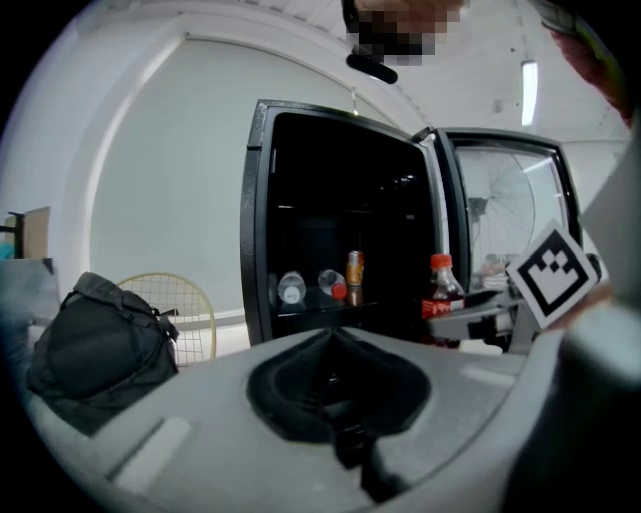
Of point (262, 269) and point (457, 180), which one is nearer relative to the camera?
point (262, 269)

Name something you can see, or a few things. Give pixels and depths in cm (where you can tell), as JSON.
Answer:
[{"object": "held bottle", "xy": [442, 291], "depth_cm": 17.1}, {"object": "fridge", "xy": [301, 199]}, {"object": "can", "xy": [353, 270], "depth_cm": 51.0}]

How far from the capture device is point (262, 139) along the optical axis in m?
0.184

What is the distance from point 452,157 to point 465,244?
7.13 inches

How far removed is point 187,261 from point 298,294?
662 mm

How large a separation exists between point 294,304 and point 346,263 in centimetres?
31.3

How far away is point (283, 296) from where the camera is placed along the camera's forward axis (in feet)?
0.925

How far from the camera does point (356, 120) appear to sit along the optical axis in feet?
0.744

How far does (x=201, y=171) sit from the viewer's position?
0.574 meters

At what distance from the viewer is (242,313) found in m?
0.701

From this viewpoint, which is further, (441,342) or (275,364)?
(441,342)

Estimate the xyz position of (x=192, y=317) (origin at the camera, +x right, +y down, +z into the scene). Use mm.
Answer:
(-646, 312, 552)

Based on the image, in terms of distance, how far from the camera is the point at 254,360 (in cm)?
6.2

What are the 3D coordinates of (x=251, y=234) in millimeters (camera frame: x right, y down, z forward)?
(-96, -23, 181)

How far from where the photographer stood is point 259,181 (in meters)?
0.184

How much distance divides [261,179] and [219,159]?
75.0 centimetres

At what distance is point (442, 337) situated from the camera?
13.8cm

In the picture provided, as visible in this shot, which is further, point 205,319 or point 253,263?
point 205,319
